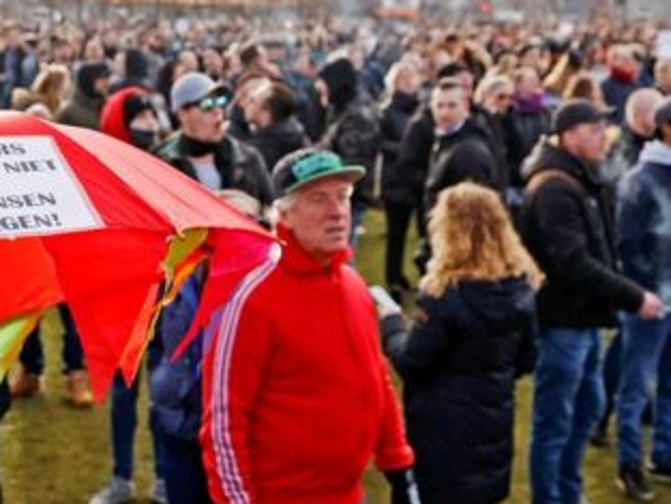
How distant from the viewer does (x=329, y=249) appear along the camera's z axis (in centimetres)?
348

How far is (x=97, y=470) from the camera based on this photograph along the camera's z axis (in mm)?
6561

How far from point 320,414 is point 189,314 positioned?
42.7 inches

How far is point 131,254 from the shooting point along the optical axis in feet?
7.53

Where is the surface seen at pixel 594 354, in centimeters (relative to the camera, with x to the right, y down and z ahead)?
(126, 50, 584)

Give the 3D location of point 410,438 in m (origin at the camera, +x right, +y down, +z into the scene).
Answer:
(0.28, 0.68, 4.43)

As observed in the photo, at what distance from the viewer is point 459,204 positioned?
444 cm

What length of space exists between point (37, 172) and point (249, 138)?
694 cm

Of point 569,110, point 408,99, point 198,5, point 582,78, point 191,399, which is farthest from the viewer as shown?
point 198,5

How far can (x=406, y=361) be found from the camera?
4342 millimetres

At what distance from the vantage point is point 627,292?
5519 mm

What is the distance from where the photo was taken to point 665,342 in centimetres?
652

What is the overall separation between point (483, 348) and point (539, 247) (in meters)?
1.41

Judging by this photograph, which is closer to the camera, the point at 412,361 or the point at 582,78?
the point at 412,361

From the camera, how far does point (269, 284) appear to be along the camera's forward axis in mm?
3431

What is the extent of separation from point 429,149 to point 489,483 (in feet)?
16.7

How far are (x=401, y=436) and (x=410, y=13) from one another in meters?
49.0

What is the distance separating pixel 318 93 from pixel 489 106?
13.9ft

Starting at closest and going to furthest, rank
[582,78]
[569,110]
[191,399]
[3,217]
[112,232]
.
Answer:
[3,217] → [112,232] → [191,399] → [569,110] → [582,78]

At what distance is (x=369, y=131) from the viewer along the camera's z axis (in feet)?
33.6

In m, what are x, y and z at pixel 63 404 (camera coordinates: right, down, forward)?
(-1.67, 0.94, 7.61)

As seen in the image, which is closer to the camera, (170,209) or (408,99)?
(170,209)

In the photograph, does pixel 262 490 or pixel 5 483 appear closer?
pixel 262 490
